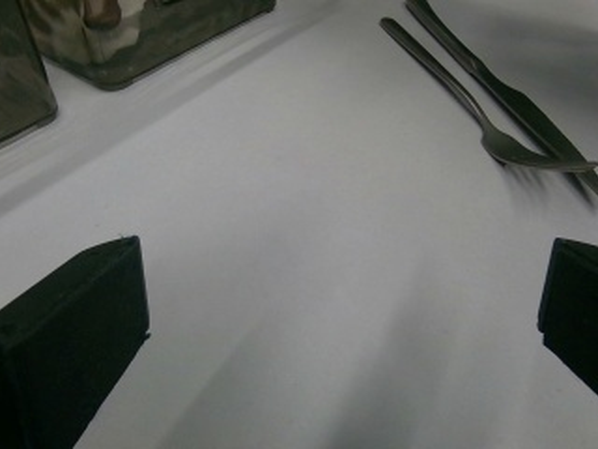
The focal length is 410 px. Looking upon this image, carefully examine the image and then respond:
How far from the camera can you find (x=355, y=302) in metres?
0.147

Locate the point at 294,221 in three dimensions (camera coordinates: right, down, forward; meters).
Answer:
(-0.002, -0.001, 0.167)

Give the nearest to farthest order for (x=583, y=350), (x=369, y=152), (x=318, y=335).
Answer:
1. (x=583, y=350)
2. (x=318, y=335)
3. (x=369, y=152)

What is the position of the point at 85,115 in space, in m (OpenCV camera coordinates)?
(-0.100, -0.051, 0.191)

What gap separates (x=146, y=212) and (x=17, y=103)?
2.84 inches

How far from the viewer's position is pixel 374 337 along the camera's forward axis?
0.139 meters

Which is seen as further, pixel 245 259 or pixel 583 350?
pixel 245 259

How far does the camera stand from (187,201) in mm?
167

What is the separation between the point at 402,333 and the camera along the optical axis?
0.465ft

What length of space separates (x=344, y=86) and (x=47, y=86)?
0.489 ft

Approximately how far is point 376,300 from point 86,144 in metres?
0.140

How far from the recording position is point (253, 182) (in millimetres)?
178

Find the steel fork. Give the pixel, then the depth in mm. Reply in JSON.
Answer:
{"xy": [481, 116], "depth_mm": 226}

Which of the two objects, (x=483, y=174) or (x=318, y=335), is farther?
(x=483, y=174)

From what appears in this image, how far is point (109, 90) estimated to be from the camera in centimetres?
20.4

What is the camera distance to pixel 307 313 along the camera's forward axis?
0.142m

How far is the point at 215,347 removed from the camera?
5.13 inches

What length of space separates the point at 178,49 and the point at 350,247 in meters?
0.151
